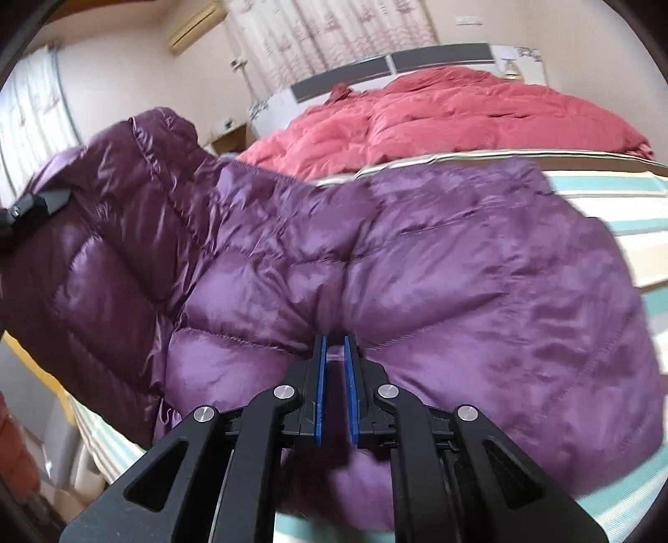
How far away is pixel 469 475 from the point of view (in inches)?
1.69

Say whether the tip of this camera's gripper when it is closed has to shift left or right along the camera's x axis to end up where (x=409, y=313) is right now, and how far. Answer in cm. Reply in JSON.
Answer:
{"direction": "right", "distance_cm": 3.5}

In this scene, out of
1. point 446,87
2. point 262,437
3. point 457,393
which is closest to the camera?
point 262,437

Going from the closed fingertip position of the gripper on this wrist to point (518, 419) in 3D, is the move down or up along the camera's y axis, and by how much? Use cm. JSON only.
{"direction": "down", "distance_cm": 2.0}

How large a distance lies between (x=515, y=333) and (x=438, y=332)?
3.9cm

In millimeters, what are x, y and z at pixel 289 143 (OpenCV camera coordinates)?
(-169, -508, 863)

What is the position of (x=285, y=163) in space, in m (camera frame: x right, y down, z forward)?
(-0.133, -0.318, 0.650)

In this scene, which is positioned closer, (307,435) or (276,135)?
(307,435)

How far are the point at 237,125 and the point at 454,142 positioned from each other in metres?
2.64

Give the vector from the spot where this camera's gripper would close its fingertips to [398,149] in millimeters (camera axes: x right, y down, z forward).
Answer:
(139, -317, 368)

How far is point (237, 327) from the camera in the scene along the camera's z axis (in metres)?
0.12

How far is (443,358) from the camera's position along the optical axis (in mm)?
103

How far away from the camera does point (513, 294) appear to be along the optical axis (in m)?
0.11

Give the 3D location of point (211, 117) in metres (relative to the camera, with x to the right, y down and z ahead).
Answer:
(-1.426, -1.872, 2.303)

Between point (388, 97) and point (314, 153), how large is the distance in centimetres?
98.8

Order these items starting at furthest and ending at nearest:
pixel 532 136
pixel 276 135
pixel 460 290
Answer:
1. pixel 276 135
2. pixel 532 136
3. pixel 460 290

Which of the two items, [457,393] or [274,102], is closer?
[457,393]

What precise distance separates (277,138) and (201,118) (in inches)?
88.36

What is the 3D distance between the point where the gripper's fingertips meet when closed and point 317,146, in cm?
70.1

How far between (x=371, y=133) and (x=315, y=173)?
10.28 inches

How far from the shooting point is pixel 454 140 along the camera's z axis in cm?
45.1

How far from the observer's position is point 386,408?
0.232ft

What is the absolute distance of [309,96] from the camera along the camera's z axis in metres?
1.94

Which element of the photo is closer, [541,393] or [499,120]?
[541,393]

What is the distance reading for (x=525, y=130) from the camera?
43.9cm

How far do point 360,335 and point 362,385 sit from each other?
0.151ft

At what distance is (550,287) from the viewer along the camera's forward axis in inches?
3.90
